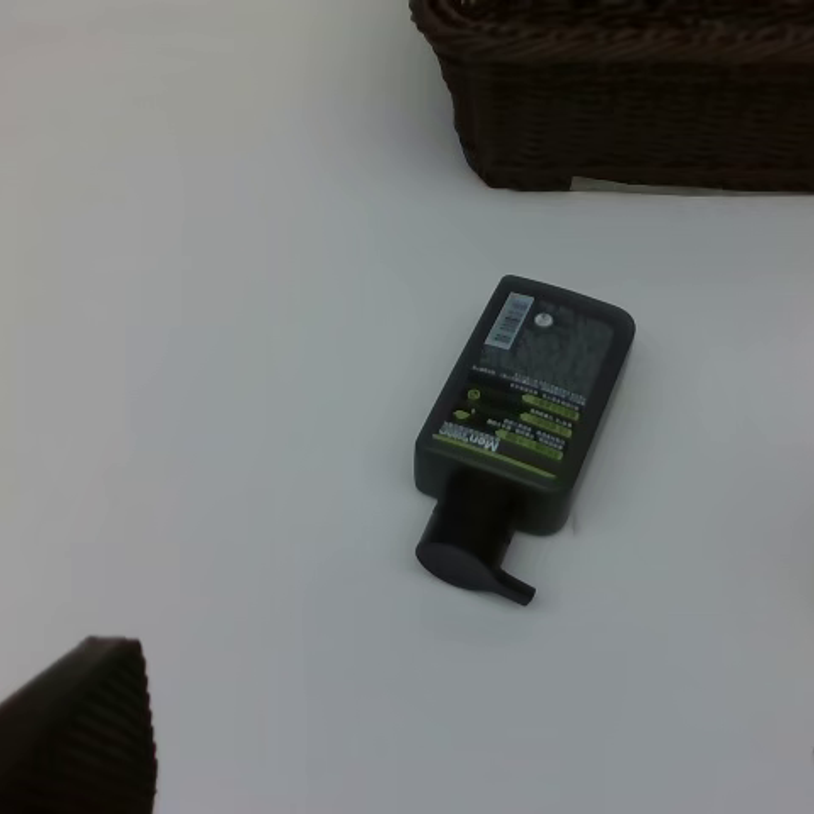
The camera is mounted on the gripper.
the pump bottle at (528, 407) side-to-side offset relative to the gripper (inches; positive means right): +1.0
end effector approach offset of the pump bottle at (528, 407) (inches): 11.0
